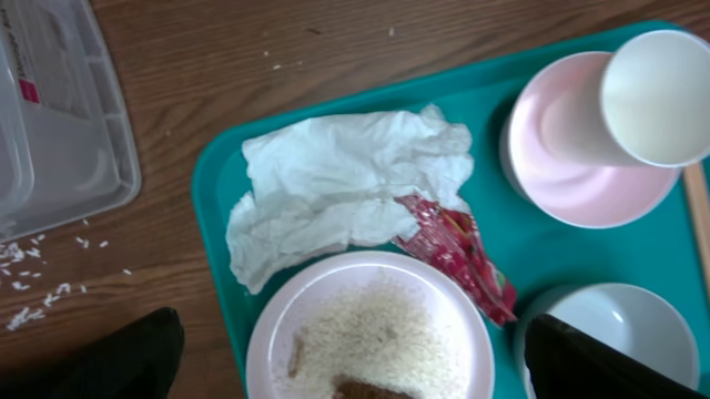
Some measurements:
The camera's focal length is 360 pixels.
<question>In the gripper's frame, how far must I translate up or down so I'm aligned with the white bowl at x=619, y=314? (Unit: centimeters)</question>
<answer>It's 13.1 cm down.</answer>
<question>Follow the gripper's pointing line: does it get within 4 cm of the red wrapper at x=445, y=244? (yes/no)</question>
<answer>no</answer>
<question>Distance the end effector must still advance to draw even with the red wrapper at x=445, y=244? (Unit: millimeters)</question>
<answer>About 158 mm along the axis.</answer>
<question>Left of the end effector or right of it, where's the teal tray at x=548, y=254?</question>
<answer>I'd say right.</answer>
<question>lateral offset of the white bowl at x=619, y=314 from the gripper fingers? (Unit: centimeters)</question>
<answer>20.8 cm right.</answer>
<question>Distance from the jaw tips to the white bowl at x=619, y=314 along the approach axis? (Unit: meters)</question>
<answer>The white bowl at x=619, y=314 is 0.143 m ahead.</answer>
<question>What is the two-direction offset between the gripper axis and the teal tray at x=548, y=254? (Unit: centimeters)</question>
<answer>Move 15.5 cm right and 9.3 cm down.</answer>
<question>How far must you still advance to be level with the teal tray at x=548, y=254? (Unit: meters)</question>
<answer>Looks like 0.169 m.</answer>
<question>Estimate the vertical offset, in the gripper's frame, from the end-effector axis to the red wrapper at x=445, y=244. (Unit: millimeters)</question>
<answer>Go 76 mm down.</answer>
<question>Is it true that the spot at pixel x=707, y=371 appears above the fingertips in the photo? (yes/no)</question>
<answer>No.</answer>
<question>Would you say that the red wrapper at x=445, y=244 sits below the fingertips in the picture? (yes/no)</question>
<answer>No.</answer>
